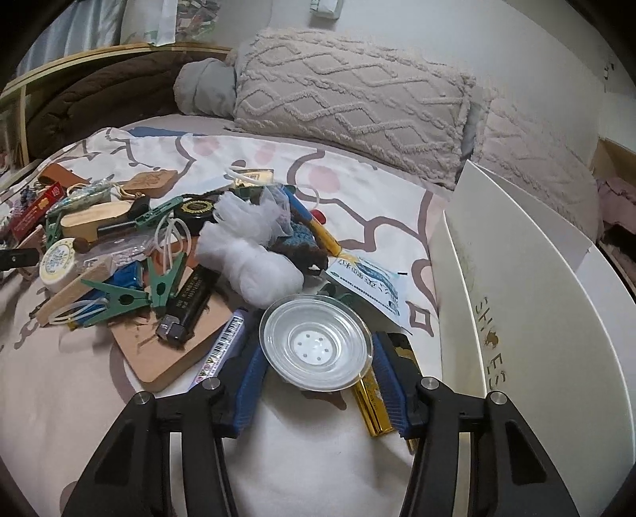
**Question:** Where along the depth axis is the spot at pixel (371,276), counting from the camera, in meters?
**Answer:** 0.185 m

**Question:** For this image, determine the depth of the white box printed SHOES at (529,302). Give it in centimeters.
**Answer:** 8.9 cm

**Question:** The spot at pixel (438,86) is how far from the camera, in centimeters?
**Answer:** 45.7 cm

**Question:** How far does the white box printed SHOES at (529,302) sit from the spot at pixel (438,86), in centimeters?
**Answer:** 66.8 cm

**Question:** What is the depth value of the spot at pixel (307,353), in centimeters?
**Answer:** 10.3 cm

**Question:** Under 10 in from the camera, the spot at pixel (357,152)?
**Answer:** no

